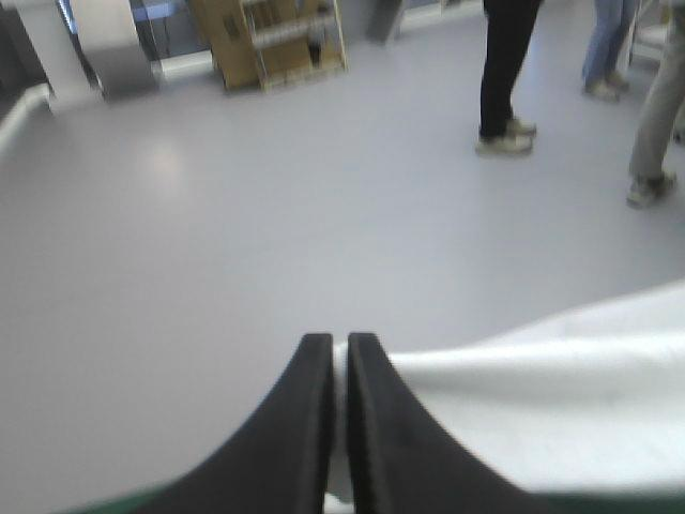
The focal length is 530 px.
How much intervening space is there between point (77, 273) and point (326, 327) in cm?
107.1

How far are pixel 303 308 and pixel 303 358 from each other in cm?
168.0

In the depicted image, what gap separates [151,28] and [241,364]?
302.3 cm

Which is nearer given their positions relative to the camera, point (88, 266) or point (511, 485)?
point (511, 485)

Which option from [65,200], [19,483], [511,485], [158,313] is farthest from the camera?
[65,200]

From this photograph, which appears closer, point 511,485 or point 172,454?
point 511,485

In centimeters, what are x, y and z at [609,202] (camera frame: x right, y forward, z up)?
(107.6, 211.8, 11.0)

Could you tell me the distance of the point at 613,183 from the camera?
224.1 cm

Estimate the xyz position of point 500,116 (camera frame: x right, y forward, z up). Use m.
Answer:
(0.789, 2.586, 0.558)

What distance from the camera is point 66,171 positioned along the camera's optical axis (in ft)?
9.63

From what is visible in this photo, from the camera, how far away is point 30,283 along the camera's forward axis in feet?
6.77

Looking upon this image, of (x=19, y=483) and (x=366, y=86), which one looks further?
(x=366, y=86)

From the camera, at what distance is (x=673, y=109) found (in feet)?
6.43

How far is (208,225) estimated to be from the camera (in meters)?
2.28

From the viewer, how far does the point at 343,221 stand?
2185mm

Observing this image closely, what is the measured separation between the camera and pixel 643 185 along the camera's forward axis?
2.14m

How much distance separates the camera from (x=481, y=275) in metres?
1.82

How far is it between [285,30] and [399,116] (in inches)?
39.56

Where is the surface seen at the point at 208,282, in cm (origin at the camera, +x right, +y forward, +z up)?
(-47.5, 193.7, -18.9)

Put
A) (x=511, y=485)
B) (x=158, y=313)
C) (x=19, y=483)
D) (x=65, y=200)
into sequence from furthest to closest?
(x=65, y=200), (x=158, y=313), (x=19, y=483), (x=511, y=485)

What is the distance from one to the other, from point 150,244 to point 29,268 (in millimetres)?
477

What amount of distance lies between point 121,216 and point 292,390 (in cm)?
254.1

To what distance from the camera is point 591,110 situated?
287.3 centimetres
